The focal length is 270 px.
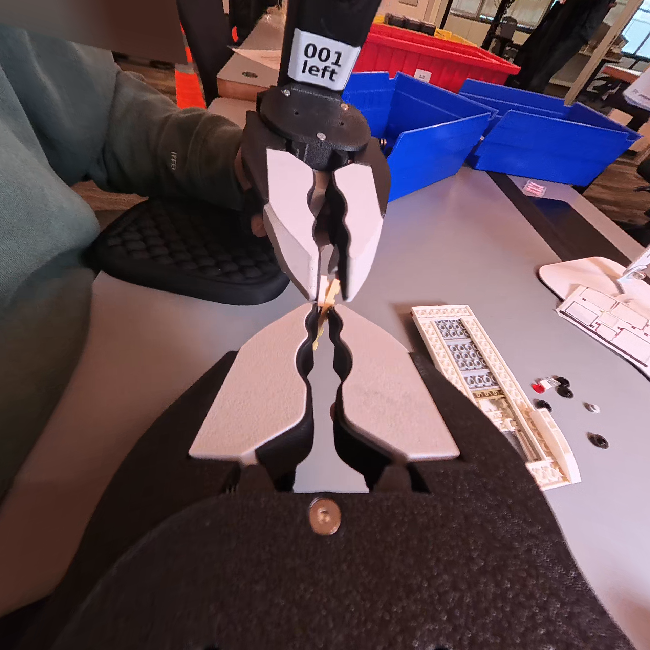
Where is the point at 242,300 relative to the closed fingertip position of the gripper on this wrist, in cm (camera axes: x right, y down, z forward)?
(-7.5, -1.4, 10.3)

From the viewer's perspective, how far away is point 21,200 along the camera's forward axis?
15.9cm

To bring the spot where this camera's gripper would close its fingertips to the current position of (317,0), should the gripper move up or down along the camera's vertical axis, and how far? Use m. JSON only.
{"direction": "up", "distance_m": 0.154}

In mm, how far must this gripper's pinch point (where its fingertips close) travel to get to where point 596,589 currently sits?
234

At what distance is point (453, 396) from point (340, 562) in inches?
2.04

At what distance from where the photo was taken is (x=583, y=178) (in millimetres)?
575

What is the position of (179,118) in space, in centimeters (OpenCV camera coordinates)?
(-14.1, -19.9, 26.4)

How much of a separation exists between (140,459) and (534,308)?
384 millimetres

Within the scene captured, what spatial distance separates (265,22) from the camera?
41.96 inches

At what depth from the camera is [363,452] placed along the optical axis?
2.73 inches

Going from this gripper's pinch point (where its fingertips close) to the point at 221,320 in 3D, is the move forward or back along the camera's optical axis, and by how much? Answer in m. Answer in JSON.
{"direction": "forward", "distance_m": 0.094}

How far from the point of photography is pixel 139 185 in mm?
294

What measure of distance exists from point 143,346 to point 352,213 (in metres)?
0.186

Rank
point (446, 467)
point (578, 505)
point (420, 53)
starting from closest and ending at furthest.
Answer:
point (446, 467), point (578, 505), point (420, 53)

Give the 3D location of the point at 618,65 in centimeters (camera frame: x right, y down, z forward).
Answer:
(438.0, -387.9, 407.7)

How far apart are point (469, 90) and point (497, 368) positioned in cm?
68.8

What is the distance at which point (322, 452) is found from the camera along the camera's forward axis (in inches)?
7.31

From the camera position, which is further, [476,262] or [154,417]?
[476,262]

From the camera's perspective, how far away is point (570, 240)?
17.03 inches

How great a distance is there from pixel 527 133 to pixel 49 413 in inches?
29.24

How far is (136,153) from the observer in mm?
275

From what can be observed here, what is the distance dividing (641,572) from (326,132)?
1.119 ft

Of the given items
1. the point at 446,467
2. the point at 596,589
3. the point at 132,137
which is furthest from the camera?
the point at 132,137

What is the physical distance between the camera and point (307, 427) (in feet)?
0.235

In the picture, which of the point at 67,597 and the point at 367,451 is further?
the point at 367,451

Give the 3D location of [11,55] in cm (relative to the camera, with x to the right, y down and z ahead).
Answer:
(-22.1, -19.0, 19.2)
